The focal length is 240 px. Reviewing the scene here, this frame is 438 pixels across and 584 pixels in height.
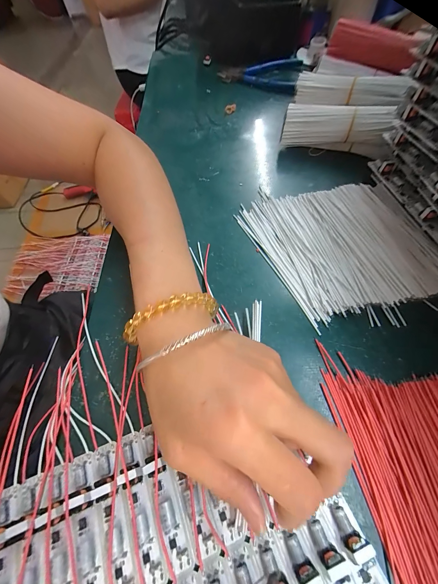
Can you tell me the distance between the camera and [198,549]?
0.134 meters

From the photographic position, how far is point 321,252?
0.224 metres

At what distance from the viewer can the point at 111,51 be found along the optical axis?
40.24 inches

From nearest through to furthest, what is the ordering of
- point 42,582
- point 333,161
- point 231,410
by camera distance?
point 231,410, point 42,582, point 333,161

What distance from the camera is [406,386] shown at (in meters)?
0.167

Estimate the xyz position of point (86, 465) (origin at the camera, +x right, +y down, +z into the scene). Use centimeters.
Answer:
(-8.5, 11.1, 15.6)

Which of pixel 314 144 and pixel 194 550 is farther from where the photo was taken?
pixel 314 144

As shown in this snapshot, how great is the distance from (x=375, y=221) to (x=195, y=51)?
0.552 meters

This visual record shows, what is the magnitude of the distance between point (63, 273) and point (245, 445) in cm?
63.7

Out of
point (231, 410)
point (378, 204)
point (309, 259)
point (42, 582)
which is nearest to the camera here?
point (231, 410)

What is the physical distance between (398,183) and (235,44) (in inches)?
20.19

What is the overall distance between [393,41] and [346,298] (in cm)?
27.8

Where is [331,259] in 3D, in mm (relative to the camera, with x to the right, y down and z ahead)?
(101, -29, 219)

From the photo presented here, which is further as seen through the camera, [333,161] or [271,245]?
[333,161]

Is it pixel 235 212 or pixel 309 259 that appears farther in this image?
pixel 235 212

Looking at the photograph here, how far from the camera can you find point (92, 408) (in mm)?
173

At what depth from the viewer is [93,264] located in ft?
2.014

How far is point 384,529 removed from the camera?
5.30 inches

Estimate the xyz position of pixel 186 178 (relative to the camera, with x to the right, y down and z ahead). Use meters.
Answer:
(-0.040, -0.140, 0.301)

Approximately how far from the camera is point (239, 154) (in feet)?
1.026

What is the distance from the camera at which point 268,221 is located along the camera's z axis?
0.842 feet

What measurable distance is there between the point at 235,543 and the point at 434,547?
0.342 feet

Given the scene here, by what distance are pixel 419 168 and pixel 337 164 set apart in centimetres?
9.0
